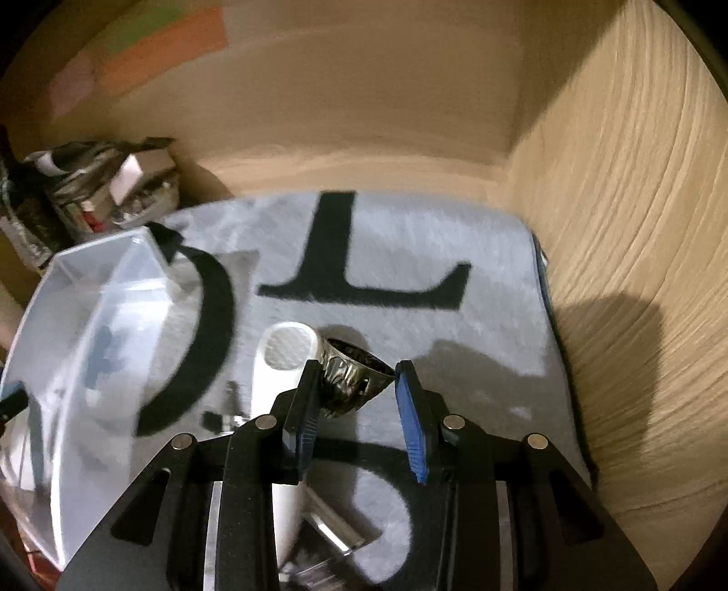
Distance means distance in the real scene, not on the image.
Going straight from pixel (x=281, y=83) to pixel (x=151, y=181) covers 21.1 centimeters.
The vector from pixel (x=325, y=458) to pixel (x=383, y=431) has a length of 3.9 centimeters.
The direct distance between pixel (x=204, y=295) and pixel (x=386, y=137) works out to 25.4 centimeters.
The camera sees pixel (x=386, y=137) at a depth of 28.0 centimeters.
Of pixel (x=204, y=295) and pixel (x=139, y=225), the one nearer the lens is pixel (x=204, y=295).
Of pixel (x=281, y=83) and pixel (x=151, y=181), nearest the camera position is pixel (x=281, y=83).
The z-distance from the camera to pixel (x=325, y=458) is 14.6 centimeters.
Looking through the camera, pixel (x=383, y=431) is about 15.5 centimeters away.
